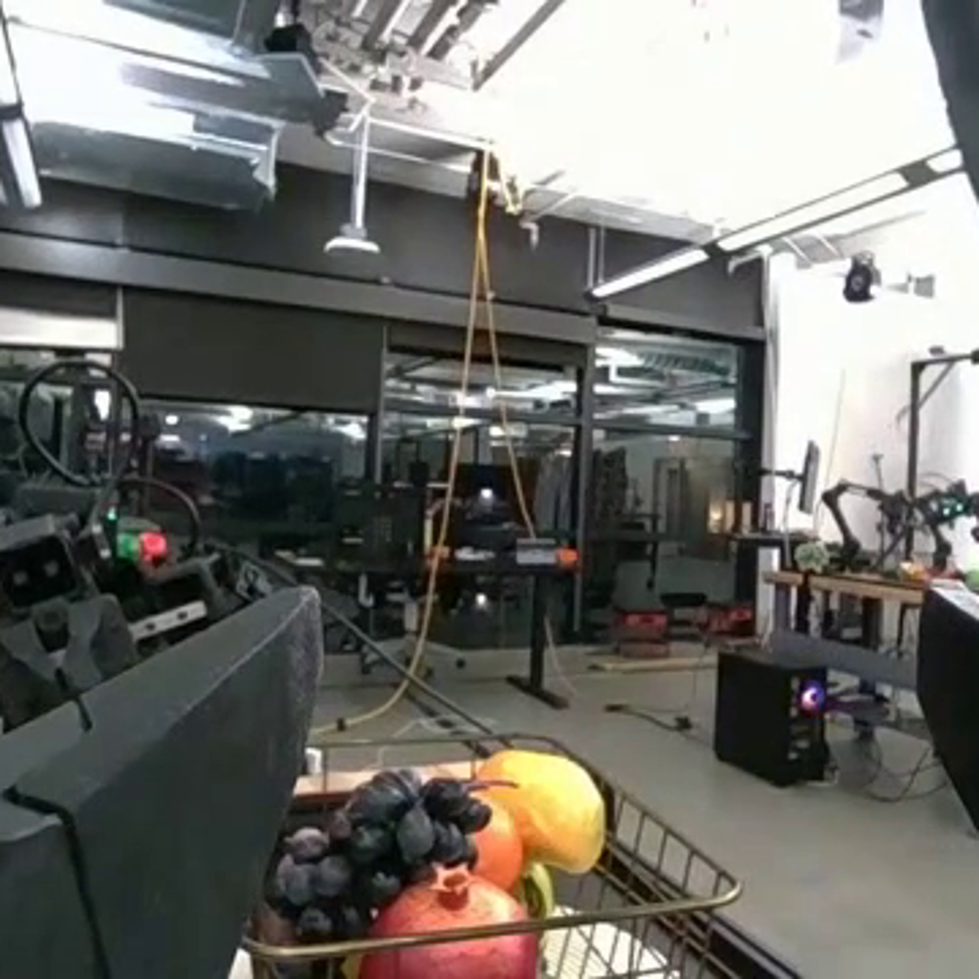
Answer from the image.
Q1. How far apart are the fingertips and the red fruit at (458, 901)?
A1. 31.0 centimeters

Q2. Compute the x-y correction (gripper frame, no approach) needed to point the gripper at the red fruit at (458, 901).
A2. left by 5.0 centimeters; down by 24.0 centimeters

